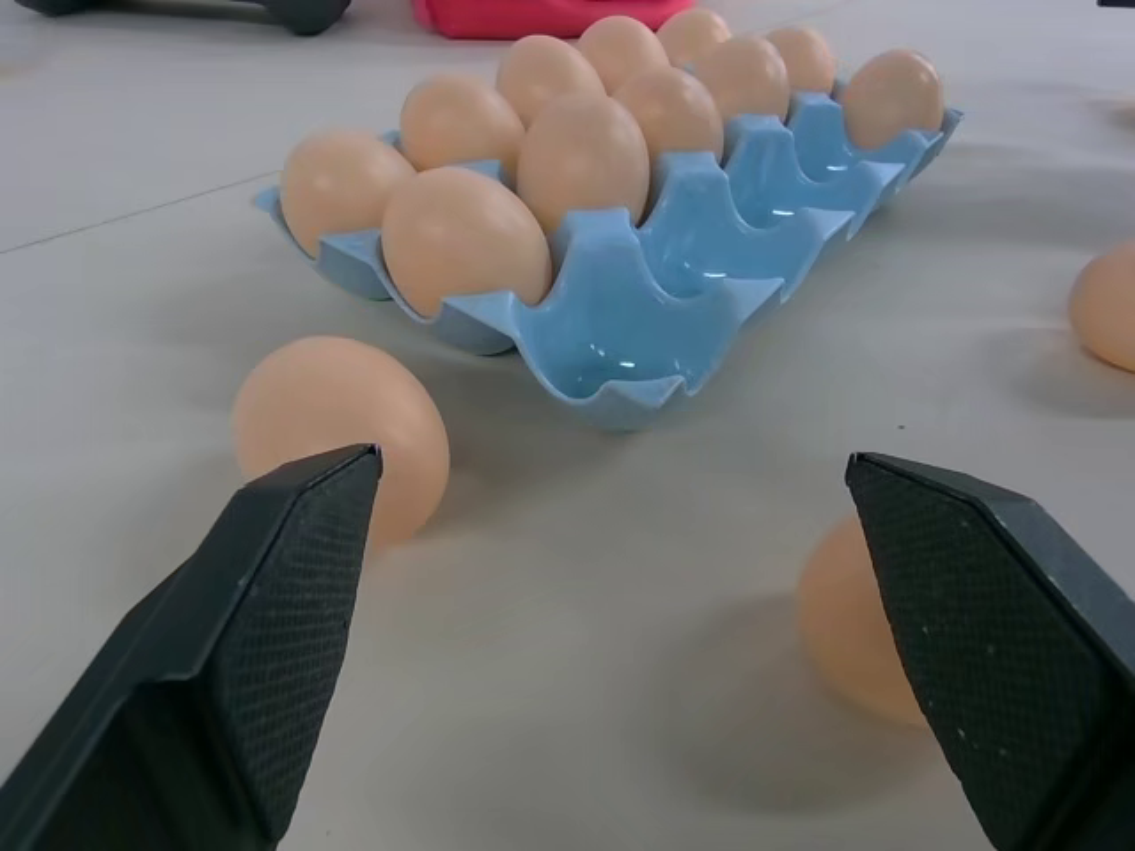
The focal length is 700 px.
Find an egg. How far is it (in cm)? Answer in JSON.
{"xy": [325, 394], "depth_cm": 12.6}
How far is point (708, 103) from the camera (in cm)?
21.9
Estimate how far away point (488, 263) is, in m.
0.165
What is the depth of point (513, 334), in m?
0.151
